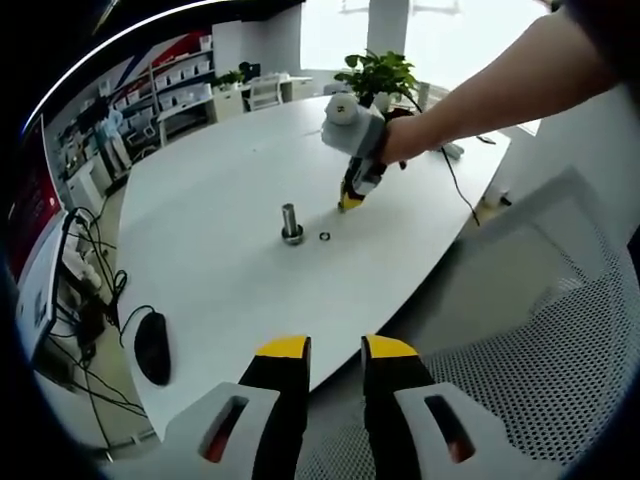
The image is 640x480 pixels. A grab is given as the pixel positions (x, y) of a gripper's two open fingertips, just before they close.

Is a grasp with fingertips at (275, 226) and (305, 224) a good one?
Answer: Yes

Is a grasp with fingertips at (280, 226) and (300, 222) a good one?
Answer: Yes

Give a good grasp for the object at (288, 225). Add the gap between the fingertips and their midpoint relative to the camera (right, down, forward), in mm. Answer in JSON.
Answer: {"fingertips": [[272, 229], [307, 216]], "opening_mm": 59, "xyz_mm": [-62, -29, 327]}

